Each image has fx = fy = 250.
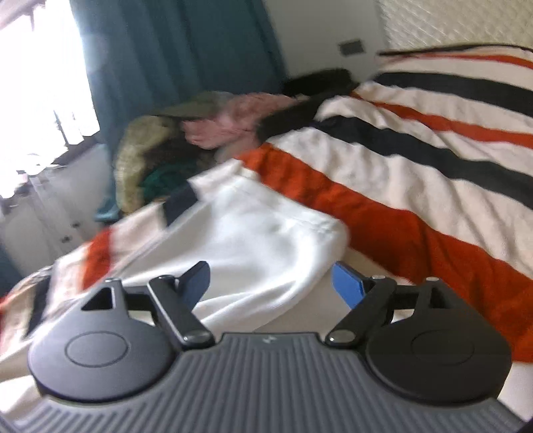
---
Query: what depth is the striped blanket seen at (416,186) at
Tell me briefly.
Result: Depth: 29.1 cm.
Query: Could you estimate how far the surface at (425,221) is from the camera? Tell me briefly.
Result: 24.1 cm from the camera.
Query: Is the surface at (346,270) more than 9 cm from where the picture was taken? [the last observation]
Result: yes
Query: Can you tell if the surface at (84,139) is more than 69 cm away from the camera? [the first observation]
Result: yes
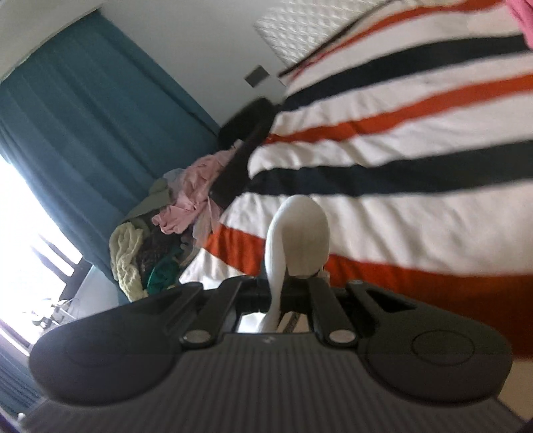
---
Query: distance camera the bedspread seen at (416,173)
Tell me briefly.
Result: Somewhere near 31.6 cm.
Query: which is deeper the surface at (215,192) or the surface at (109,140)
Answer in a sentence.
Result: That would be the surface at (109,140).
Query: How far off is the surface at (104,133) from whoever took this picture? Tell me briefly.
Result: About 137.3 cm from the camera.
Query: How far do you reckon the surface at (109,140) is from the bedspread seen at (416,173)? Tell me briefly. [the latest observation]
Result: Somewhere around 176.3 cm.
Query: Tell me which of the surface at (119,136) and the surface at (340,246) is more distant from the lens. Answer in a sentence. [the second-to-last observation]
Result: The farther one is the surface at (119,136).
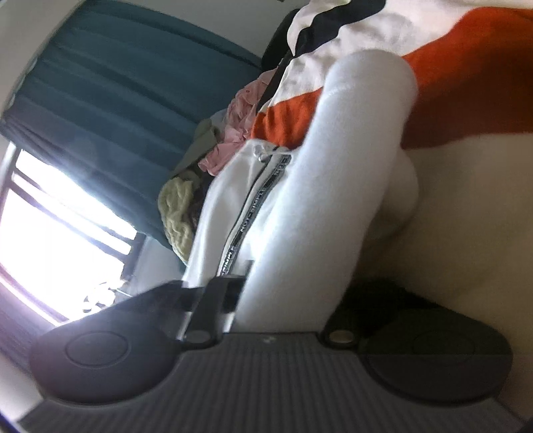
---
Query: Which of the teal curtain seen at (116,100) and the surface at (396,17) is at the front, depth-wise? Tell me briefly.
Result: the surface at (396,17)
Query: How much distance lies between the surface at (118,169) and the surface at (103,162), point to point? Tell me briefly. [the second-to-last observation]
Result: About 12.6 cm.
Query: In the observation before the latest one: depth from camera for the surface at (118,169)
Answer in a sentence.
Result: It's about 142.9 cm away.
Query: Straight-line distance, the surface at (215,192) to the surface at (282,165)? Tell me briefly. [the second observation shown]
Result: roughly 58.1 cm
